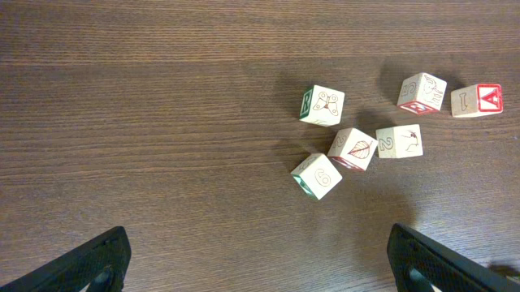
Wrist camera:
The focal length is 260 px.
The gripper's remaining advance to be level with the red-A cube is 0.194 metres.
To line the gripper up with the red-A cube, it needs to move 0.224 metres to the right.
